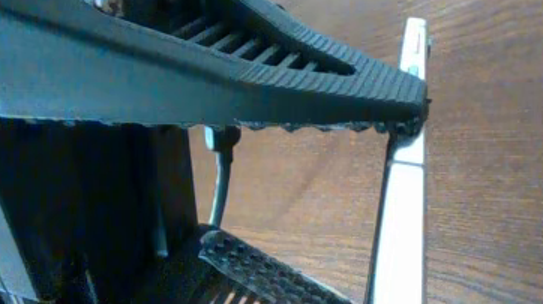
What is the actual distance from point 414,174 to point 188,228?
0.11 metres

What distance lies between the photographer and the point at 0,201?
103 mm

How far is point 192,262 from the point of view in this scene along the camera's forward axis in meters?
0.17

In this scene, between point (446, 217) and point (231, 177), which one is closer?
point (446, 217)

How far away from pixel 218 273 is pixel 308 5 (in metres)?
0.38

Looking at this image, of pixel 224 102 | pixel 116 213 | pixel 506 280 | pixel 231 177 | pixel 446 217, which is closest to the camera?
pixel 224 102

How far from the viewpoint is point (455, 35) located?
296 millimetres

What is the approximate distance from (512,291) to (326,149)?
0.19m

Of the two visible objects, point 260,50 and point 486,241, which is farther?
point 486,241

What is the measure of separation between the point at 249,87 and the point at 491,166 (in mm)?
200

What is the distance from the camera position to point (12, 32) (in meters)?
0.08

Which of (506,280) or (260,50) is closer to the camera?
(260,50)

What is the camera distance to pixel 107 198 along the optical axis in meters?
0.14

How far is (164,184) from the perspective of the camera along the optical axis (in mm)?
157

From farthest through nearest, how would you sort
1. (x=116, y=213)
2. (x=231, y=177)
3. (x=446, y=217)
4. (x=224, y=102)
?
(x=231, y=177), (x=446, y=217), (x=116, y=213), (x=224, y=102)

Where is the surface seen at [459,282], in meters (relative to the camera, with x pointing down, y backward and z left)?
(0.068, -0.241, -0.098)

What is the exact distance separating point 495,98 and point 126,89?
22.6 centimetres

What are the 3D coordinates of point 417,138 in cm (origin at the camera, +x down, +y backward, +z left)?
(-0.3, -8.8, -2.7)

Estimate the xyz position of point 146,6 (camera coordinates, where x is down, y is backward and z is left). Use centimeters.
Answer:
(-2.9, -10.2, 2.4)

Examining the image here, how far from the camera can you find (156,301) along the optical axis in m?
0.15

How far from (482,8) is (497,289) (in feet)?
0.56

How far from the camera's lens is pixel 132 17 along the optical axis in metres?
0.10

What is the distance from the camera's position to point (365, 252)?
308 mm
